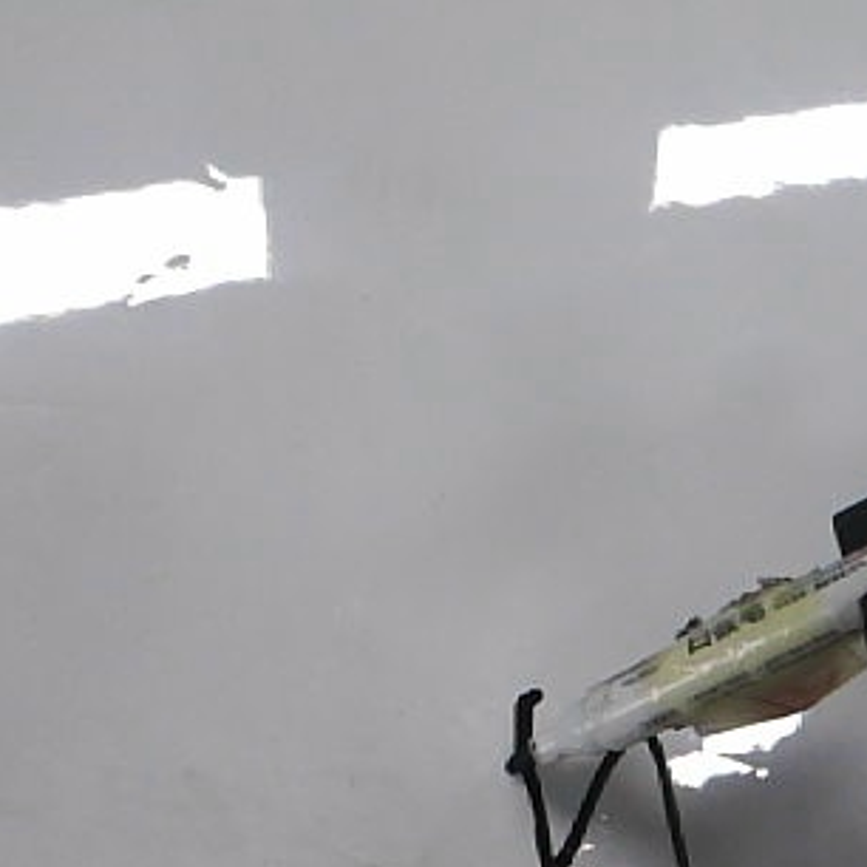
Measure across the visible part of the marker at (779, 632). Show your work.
Physical span ≈ 2.6 cm
Opposite edges: (756, 589), (816, 701)
Apparent span = √((816 - 756)² + (701 - 589)²) = 127 px
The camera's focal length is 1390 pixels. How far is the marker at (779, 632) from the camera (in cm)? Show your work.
Distance from the camera = focal length · physical span / apparent span = 1390 · 2.6 / 127 = 28.5 cm
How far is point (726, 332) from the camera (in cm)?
38.7
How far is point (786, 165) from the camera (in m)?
0.421
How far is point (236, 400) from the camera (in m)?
0.294
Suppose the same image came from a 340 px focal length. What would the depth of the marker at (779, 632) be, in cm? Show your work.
Distance from the camera = focal length · physical span / apparent span = 340 · 2.6 / 127 = 7.0 cm
